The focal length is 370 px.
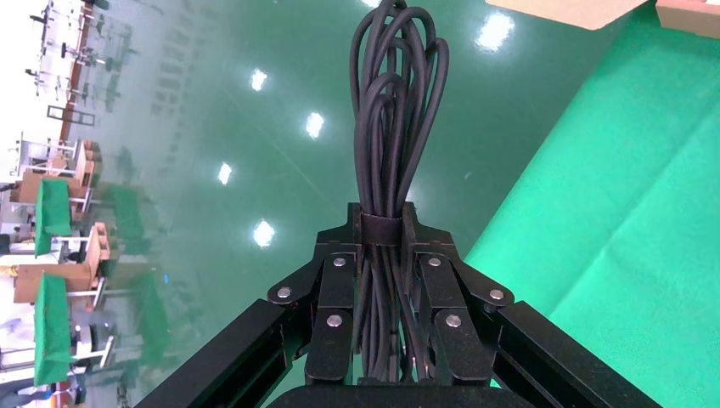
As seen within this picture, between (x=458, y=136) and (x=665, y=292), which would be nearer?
(x=665, y=292)

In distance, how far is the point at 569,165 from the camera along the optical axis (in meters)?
0.399

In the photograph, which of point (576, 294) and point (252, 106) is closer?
point (576, 294)

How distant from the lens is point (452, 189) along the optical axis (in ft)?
1.627

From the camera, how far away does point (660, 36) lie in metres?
0.349

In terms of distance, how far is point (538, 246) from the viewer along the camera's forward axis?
41.7 cm

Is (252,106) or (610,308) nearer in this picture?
(610,308)

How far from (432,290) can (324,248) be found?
0.043 metres

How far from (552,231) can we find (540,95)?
6.14 inches

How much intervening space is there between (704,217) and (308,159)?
0.573m

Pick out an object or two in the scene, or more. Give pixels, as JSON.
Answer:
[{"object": "data cable", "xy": [396, 102]}]

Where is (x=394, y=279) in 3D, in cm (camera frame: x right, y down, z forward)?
(1.4, 3.0, 15.7)

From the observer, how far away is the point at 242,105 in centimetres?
90.4

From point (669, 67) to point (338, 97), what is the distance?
0.460 m

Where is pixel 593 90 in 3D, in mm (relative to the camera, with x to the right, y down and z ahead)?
(245, -124, 385)

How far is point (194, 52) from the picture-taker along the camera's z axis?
1135 millimetres

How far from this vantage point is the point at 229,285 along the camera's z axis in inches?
36.73

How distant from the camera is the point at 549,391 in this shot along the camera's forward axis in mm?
88
